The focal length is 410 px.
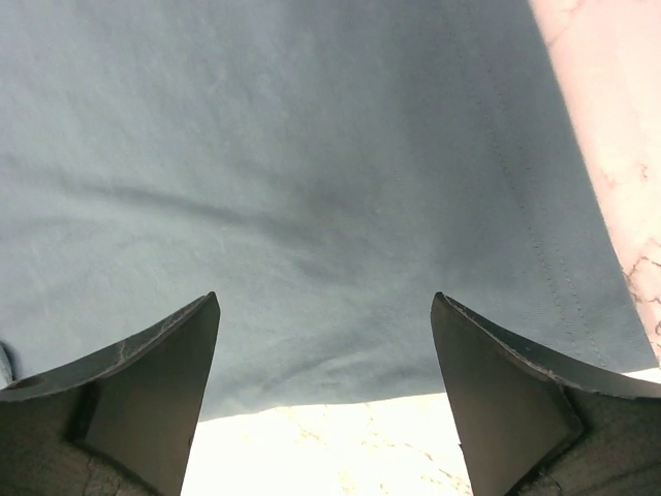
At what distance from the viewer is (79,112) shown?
18.6 cm

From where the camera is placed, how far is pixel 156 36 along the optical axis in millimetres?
161

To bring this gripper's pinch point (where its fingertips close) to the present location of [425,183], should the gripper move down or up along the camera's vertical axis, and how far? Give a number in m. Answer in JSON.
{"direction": "up", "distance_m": 0.045}

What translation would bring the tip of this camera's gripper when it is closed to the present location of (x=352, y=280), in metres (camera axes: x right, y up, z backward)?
(0.012, 0.007, -0.027)

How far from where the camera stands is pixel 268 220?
178 millimetres

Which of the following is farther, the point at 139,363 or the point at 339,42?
the point at 339,42

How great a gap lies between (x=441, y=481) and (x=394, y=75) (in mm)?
194

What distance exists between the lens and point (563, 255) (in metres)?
0.147

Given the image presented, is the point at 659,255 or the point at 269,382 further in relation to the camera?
the point at 269,382

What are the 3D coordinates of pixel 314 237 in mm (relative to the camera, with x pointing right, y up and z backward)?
(-6, 5, -174)

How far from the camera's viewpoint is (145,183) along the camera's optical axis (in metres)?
0.190

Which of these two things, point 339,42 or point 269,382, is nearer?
point 339,42

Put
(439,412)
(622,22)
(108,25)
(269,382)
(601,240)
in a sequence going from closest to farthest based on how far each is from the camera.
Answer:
1. (622,22)
2. (601,240)
3. (108,25)
4. (439,412)
5. (269,382)

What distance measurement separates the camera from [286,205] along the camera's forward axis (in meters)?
0.172

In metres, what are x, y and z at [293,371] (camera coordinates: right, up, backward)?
(-0.018, -0.063, -0.206)

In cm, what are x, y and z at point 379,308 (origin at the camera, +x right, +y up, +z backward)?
(2.2, -2.6, -17.8)

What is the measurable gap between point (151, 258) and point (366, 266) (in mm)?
112

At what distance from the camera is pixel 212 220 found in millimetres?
187

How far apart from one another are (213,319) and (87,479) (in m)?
0.074

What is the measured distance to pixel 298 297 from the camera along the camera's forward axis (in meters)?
0.188

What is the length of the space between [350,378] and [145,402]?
123 mm

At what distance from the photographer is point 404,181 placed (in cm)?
15.4

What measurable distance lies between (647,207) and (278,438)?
206 mm

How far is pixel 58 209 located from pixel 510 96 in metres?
0.222

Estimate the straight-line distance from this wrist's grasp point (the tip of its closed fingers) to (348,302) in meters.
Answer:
0.034

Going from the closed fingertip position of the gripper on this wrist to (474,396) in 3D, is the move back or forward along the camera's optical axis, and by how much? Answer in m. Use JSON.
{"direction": "back", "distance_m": 0.043}

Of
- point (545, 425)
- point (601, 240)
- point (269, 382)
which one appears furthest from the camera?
point (269, 382)
